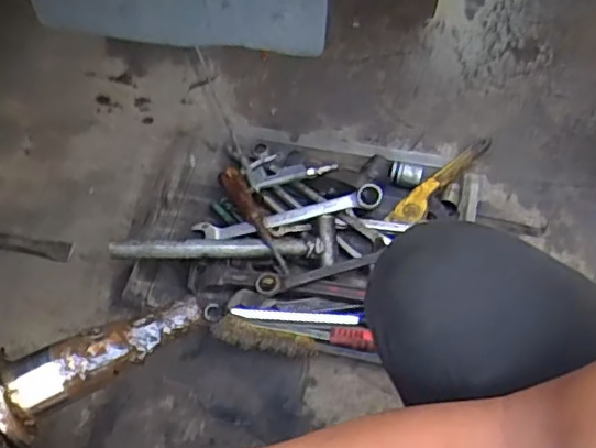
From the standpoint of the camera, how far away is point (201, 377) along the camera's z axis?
2.791ft

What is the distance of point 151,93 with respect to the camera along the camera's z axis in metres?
1.09

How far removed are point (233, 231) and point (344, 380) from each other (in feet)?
0.84

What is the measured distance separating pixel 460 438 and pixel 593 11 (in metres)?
0.99

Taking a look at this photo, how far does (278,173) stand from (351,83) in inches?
9.21

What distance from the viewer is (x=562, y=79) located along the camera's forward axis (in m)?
1.06

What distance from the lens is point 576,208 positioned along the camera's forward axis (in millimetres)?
943

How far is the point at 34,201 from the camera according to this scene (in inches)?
39.27

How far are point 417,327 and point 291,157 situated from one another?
1.878ft

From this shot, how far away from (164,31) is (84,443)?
0.50 m

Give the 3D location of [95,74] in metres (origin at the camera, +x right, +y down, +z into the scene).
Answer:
(-0.351, -0.259, 1.117)

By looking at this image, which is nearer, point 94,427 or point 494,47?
point 94,427

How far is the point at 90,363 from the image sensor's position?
0.43 metres

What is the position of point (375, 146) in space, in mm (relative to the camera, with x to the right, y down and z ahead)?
(118, -118, 991)

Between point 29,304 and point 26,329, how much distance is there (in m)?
0.04

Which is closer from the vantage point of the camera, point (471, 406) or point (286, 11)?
point (471, 406)

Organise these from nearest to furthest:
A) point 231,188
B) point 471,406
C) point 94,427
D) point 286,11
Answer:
1. point 471,406
2. point 286,11
3. point 94,427
4. point 231,188

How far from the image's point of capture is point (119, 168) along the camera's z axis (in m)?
1.02

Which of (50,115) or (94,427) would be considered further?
(50,115)

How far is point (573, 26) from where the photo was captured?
1.12 metres

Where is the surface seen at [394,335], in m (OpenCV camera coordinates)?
(0.064, 0.074, 0.434)

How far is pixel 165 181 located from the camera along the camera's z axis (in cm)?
94.2

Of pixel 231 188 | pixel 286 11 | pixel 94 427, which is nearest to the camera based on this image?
pixel 286 11
